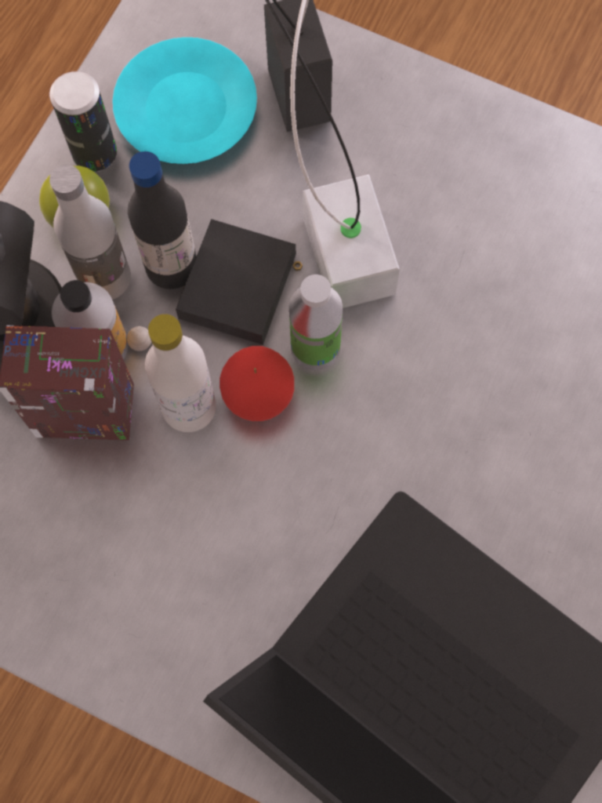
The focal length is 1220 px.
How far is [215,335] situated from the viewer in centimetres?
136.6

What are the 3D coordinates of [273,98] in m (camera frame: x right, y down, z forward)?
(-0.033, -0.361, 1.459)

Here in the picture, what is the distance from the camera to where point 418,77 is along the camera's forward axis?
4.808 feet

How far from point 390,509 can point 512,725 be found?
0.819ft

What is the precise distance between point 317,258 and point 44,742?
0.945m

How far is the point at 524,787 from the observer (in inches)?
47.39

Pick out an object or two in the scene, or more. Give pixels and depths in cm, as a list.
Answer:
- bottle (88, 234): 123.5 cm

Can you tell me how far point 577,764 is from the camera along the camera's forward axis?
1210mm

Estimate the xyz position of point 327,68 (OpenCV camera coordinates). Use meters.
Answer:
(0.029, -0.364, 1.339)

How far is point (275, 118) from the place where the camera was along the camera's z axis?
1450mm

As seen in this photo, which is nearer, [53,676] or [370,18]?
[53,676]

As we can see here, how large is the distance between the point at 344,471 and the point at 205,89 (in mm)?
495

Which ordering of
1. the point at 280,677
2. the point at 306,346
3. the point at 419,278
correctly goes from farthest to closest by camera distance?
1. the point at 419,278
2. the point at 306,346
3. the point at 280,677

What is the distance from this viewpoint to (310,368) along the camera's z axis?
135.1cm

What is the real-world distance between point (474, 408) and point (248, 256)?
0.990 ft

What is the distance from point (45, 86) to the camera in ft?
7.314

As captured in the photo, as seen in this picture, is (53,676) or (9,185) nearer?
(53,676)

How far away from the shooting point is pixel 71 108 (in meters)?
1.304
